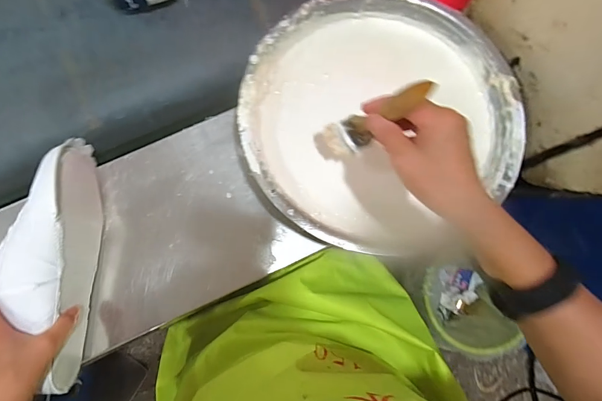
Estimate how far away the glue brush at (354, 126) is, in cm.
35.8
